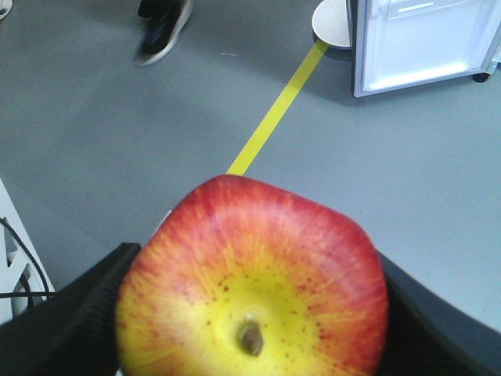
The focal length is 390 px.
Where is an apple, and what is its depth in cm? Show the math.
Location: (250, 267)
Edges: (126, 275), (383, 275)
Span in pixels = 383 − 126 = 257 px
Actual span ≈ 6.3 cm
Depth = focal length × actual span ÷ span in pixels = 390 × 6.3 ÷ 257 = 9.6 cm
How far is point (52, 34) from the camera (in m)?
1.82
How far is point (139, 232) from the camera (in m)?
1.22
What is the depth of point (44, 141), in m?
1.50
